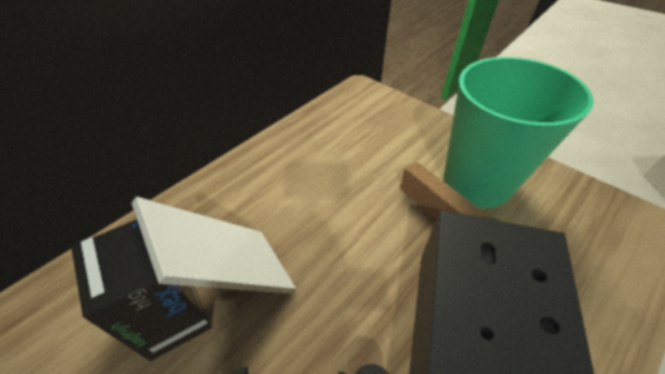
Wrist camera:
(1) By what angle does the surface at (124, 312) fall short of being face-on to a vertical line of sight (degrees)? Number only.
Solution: 90
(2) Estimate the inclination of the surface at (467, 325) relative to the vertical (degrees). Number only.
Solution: 90
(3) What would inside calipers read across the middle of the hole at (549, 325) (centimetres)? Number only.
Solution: 1.0
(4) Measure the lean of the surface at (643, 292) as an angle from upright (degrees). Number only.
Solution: 90
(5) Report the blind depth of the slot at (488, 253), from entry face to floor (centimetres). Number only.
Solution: 0.5
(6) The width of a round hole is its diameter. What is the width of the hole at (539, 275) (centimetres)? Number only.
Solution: 0.8
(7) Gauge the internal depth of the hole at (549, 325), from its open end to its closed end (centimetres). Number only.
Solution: 0.5
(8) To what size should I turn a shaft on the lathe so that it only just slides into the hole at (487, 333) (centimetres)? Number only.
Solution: 0.7
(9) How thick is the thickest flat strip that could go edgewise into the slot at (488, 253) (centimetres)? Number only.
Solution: 0.9
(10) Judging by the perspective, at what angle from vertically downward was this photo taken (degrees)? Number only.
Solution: 44
